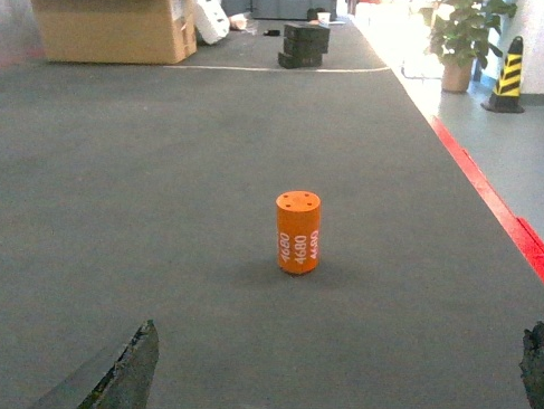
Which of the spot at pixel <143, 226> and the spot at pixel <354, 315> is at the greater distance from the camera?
the spot at pixel <143, 226>
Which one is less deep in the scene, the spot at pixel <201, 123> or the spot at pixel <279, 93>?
the spot at pixel <201, 123>
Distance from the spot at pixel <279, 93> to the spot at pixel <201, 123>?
around 314 mm
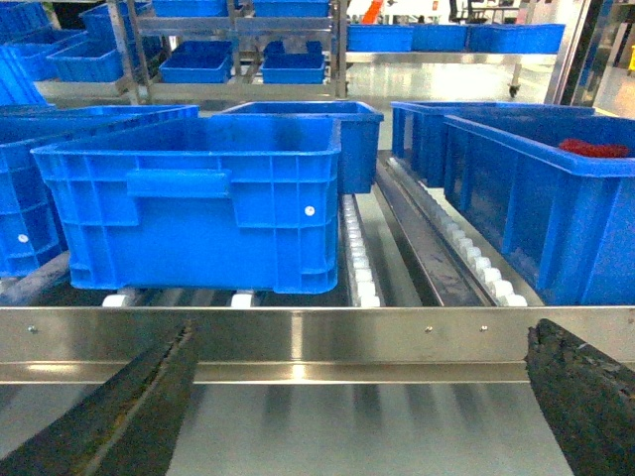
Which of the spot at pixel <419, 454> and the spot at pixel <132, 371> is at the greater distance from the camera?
the spot at pixel <419, 454>
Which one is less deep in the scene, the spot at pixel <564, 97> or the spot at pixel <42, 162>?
the spot at pixel <42, 162>
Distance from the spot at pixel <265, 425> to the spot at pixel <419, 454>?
around 269 mm
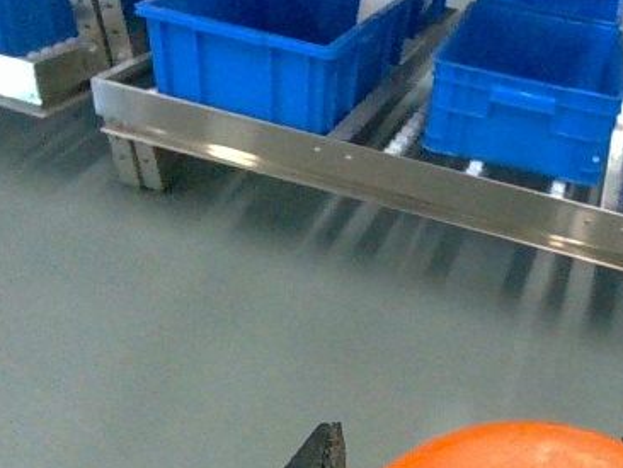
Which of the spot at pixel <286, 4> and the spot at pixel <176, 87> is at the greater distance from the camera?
the spot at pixel <286, 4>
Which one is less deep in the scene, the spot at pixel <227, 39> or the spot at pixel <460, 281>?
the spot at pixel <227, 39>
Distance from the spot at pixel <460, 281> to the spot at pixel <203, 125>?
around 619 mm
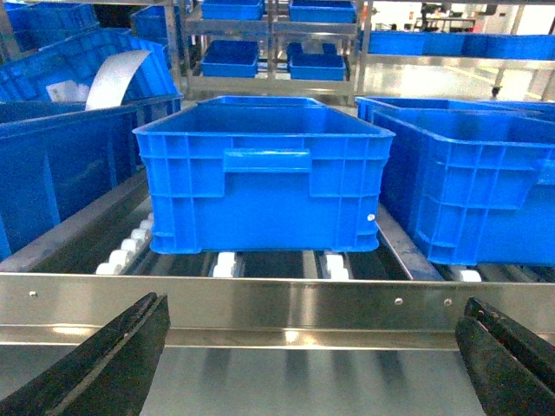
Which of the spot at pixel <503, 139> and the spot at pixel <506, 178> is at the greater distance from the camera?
the spot at pixel <503, 139>
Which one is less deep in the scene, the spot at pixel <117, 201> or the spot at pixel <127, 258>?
the spot at pixel <127, 258>
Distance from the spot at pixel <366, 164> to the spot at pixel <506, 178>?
around 164 mm
